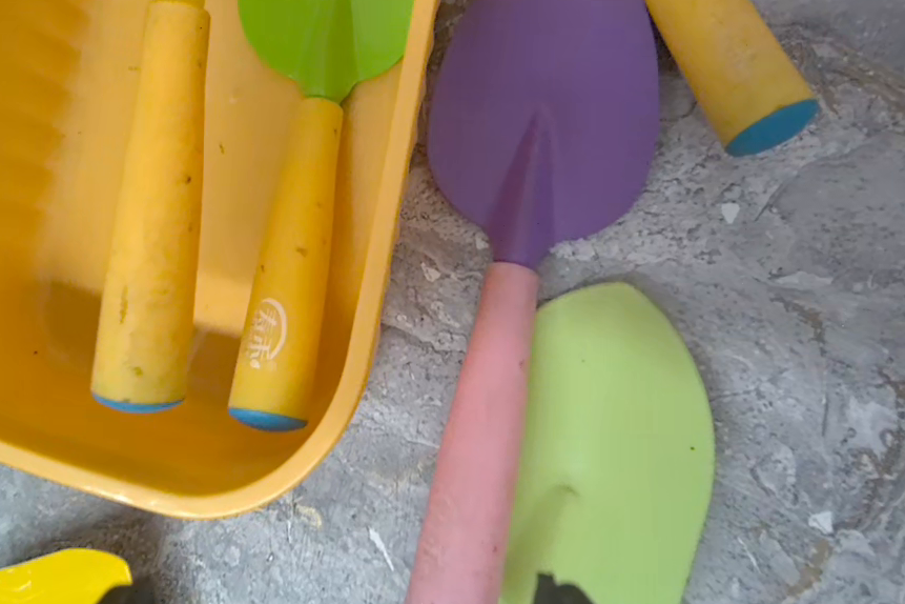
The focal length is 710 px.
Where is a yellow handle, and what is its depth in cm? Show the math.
Location: (287, 296)
Endpoints: (264, 428), (329, 100)
Size in the image = sqrt((329 - 264)**2 + (428 - 100)**2) = 334 px
Physical size ~ 10.3 cm
Depth = focal length * physical size / size in the image = 710 * 10.3 / 334 = 21.9 cm
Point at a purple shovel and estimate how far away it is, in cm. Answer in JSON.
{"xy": [547, 99], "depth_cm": 23.7}
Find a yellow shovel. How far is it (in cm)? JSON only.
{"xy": [27, 603], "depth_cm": 25.4}
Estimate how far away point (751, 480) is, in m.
0.213
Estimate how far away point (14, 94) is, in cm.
26.2
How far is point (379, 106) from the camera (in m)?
0.252
